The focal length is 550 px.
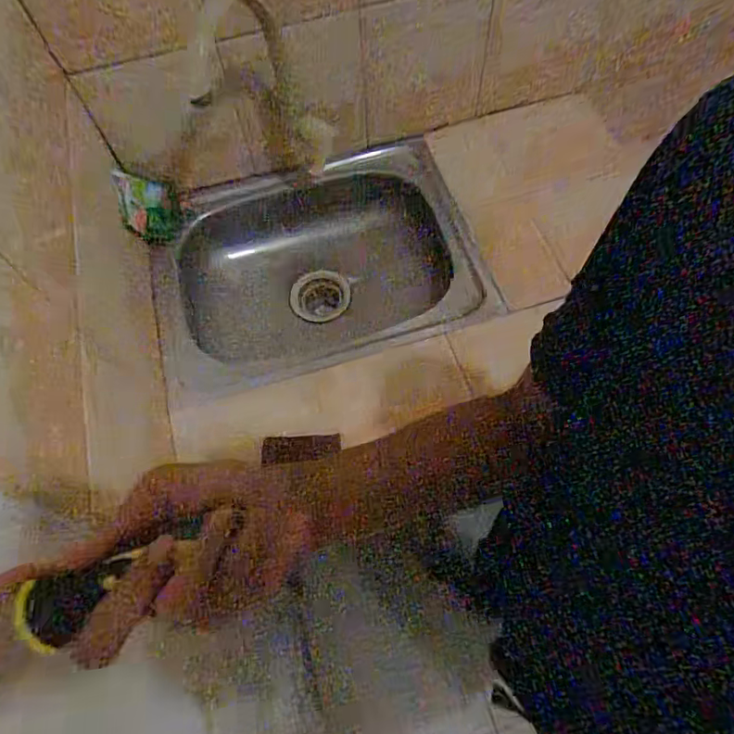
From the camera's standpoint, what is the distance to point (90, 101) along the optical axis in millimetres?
719

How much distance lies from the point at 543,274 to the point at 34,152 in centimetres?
72.5

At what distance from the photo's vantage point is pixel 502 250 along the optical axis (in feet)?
2.623

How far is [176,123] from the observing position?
78.0cm

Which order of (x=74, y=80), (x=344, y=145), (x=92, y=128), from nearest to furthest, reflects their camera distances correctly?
1. (x=74, y=80)
2. (x=92, y=128)
3. (x=344, y=145)

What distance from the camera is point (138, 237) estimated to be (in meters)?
0.872

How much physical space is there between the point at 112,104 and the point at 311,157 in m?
0.293

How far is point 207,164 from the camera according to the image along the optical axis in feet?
2.844

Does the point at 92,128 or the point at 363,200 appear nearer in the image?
the point at 92,128

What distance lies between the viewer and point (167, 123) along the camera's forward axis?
2.569ft

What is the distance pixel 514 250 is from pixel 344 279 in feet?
1.008

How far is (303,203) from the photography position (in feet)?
3.046

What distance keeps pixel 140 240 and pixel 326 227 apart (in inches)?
11.82

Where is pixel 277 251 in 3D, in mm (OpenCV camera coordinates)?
(-153, -199, 951)

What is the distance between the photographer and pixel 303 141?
849 millimetres

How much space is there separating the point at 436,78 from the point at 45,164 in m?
0.552

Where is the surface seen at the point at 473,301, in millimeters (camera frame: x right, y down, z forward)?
(149, -93, 779)

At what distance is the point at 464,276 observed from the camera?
802 millimetres

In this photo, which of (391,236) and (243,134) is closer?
(243,134)

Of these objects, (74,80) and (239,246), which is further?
(239,246)

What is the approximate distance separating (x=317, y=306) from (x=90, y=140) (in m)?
0.415

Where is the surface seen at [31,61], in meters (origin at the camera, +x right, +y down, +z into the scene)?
(-0.389, -0.356, 0.644)

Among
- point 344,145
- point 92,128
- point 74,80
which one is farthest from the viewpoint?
point 344,145
